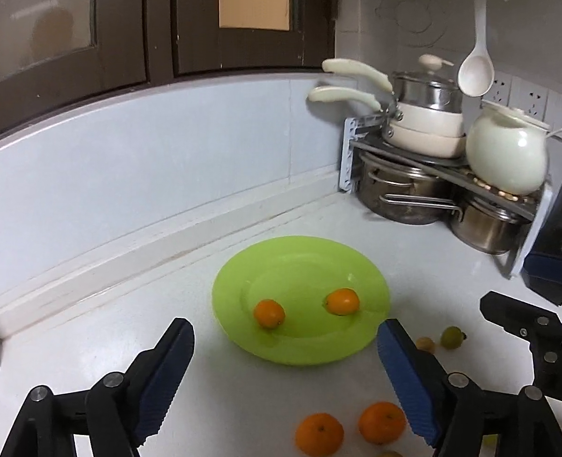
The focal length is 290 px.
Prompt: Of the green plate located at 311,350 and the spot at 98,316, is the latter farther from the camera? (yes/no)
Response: yes

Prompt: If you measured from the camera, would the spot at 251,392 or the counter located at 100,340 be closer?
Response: The closer one is the spot at 251,392.

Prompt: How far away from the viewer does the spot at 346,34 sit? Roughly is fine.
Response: It's 50 centimetres away.

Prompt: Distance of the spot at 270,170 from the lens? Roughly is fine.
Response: Somewhere near 50 centimetres.

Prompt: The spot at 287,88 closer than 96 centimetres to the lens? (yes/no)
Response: yes

